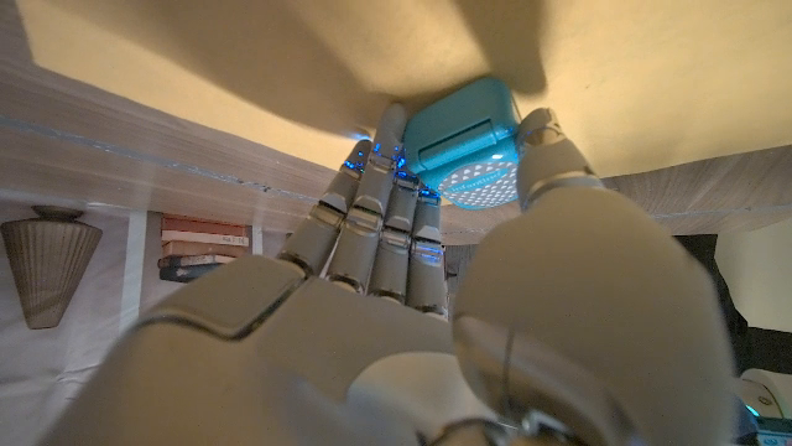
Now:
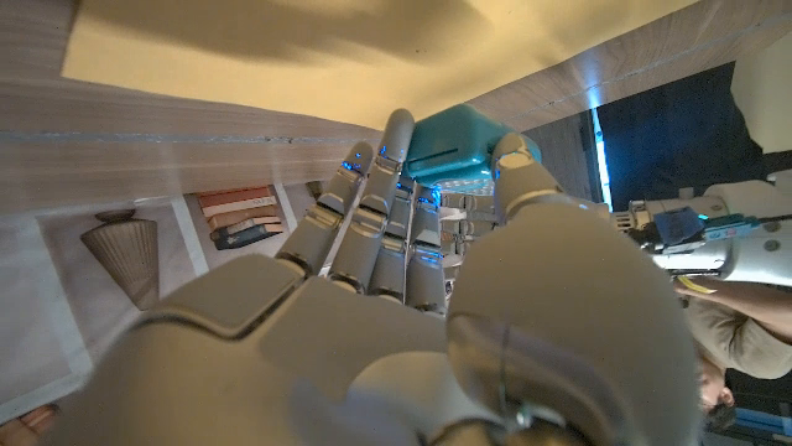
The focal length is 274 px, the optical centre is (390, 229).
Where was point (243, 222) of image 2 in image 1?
[202, 256]
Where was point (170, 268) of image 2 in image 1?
[94, 285]
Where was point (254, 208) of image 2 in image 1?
[221, 245]
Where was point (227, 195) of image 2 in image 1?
[196, 223]
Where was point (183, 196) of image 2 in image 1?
[147, 212]
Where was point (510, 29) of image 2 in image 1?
hidden
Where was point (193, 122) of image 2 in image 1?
[151, 139]
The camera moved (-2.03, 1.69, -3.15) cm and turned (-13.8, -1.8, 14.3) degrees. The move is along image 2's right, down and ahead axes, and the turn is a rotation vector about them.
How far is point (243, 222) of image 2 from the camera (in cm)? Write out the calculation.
Match in image 1: (202, 256)
Lens distortion: small
Without the rotation = (202, 256) rotated by (13.8, 1.8, -14.3) degrees = (221, 234)
Disparity in x = 221 − 243 = -22 px
Pixels from centre = 221 − 390 = -169 px
Depth = (focal length × move right − pixels from centre × move ahead) ÷ disparity = (274 × (-2.03) − (-169) × (-3.15)) ÷ (-22) = (-556.22 − 532.35) ÷ (-22) = -1088.57 ÷ (-22) = 49.5 cm
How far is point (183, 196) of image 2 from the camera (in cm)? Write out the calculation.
Match in image 1: (147, 212)
Lens distortion: small
Without the rotation = (147, 212) rotated by (13.8, 1.8, -14.3) degrees = (153, 206)
Disparity in x = 153 − 183 = -30 px
Pixels from centre = 153 − 390 = -237 px
Depth = (focal length × move right − pixels from centre × move ahead) ÷ disparity = (274 × (-2.03) − (-237) × (-3.15)) ÷ (-30) = (-556.22 − 746.55) ÷ (-30) = -1302.77 ÷ (-30) = 43.4 cm
